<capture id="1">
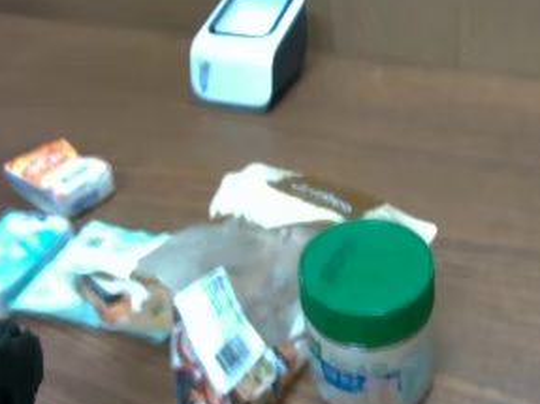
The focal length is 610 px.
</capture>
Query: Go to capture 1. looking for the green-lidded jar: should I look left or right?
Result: right
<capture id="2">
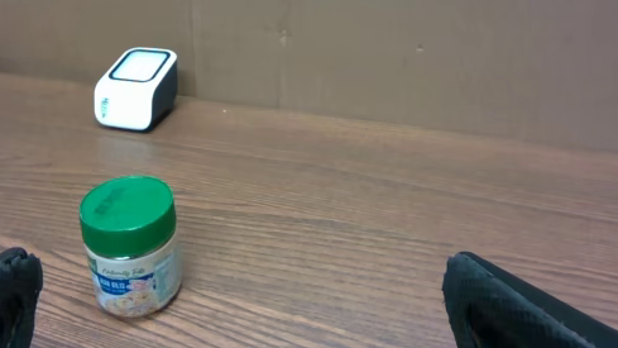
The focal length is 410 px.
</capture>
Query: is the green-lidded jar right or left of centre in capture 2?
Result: left
